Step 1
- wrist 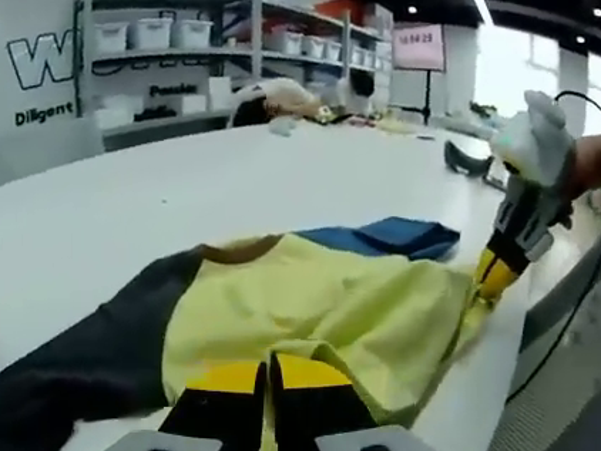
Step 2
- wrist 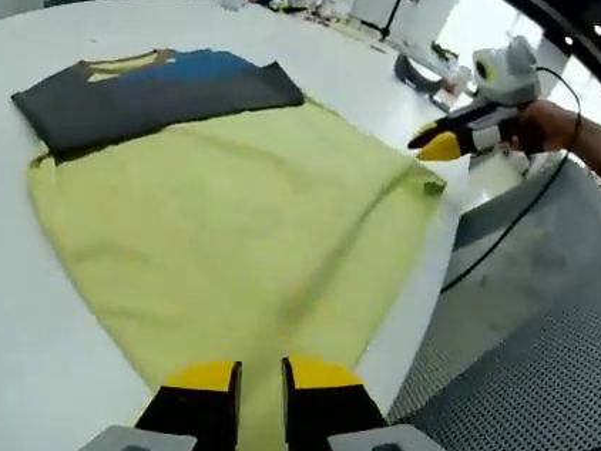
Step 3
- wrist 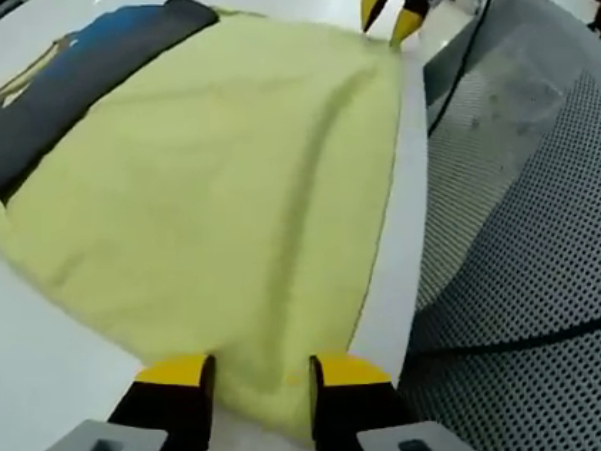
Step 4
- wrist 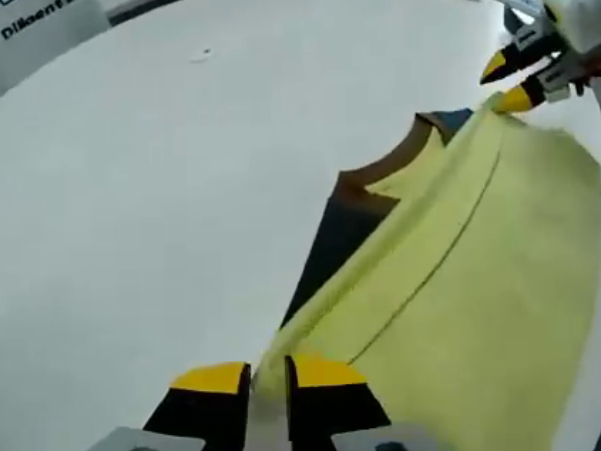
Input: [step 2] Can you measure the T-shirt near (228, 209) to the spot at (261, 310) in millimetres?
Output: 75 millimeters
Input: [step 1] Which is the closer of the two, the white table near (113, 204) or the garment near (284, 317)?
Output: the garment
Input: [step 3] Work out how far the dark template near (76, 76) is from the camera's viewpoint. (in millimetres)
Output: 206 millimeters
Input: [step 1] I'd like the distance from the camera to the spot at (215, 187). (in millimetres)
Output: 597 millimeters
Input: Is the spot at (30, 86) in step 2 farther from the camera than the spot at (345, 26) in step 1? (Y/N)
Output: N
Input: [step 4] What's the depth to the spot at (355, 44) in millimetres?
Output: 372 millimeters
